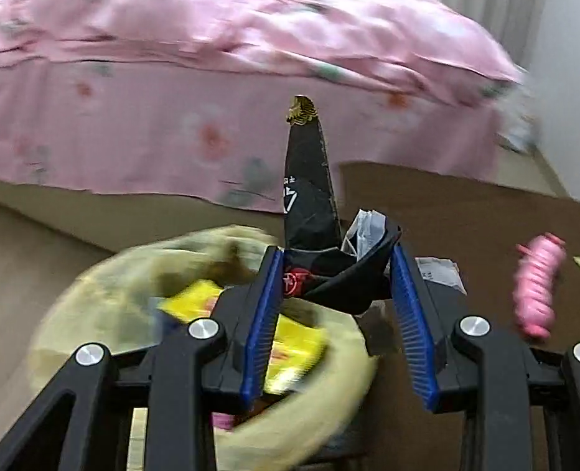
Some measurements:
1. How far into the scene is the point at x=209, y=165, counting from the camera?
68.7 cm
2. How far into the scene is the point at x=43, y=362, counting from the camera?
23.3 cm
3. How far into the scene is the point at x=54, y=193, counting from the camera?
87.6 cm
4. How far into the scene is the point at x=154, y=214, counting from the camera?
81.1 cm
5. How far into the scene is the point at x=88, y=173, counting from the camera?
78.9 cm
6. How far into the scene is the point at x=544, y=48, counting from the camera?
157.8 cm
